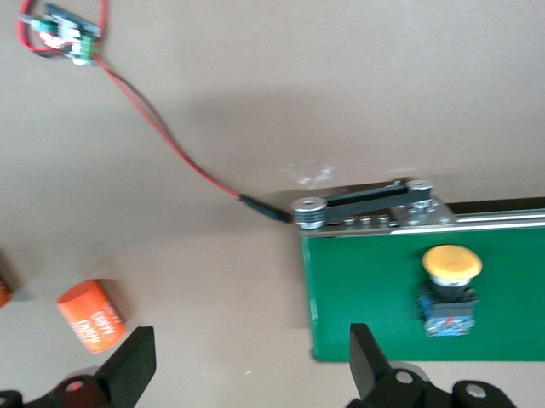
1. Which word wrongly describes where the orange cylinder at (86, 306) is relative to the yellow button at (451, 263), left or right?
right
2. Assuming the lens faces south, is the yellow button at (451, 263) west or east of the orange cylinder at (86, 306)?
west
